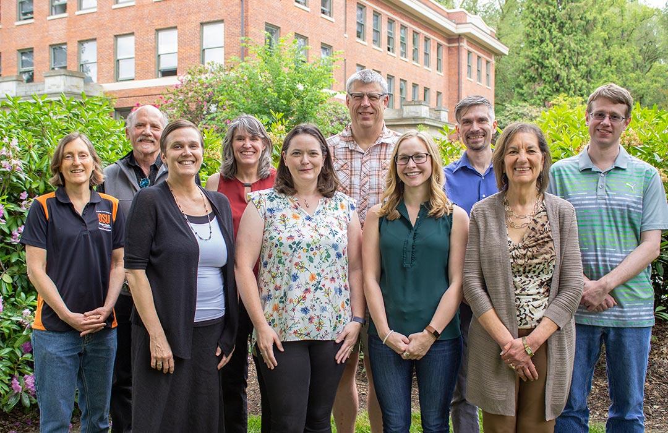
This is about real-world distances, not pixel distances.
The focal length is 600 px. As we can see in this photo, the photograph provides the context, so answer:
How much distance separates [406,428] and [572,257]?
4.58 ft

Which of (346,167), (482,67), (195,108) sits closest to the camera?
(346,167)

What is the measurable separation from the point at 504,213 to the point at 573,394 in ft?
4.16

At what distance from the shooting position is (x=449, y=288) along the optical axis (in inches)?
138

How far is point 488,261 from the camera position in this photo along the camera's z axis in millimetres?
3391

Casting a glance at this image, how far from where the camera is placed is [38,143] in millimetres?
5195

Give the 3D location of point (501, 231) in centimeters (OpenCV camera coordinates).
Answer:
(96, 8, 341)

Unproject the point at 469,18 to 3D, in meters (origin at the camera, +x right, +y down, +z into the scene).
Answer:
(8.86, -12.96, 39.19)

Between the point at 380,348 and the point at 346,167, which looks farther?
the point at 346,167

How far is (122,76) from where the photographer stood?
1053 inches

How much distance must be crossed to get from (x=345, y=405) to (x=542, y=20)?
1626 inches

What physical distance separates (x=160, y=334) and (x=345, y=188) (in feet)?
5.51

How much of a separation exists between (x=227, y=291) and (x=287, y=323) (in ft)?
1.35

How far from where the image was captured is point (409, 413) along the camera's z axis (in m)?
3.60

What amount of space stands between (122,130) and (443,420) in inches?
174

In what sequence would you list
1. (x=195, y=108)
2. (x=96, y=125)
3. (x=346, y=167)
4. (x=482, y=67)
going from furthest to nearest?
1. (x=482, y=67)
2. (x=195, y=108)
3. (x=96, y=125)
4. (x=346, y=167)

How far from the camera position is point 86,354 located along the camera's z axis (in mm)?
3855

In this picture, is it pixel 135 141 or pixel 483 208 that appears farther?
pixel 135 141

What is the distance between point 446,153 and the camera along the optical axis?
654 centimetres

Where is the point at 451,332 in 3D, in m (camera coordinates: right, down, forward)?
(0.69, 0.69, 3.54)

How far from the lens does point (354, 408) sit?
4172 millimetres

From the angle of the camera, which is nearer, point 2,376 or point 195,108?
point 2,376

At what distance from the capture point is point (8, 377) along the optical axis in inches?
183
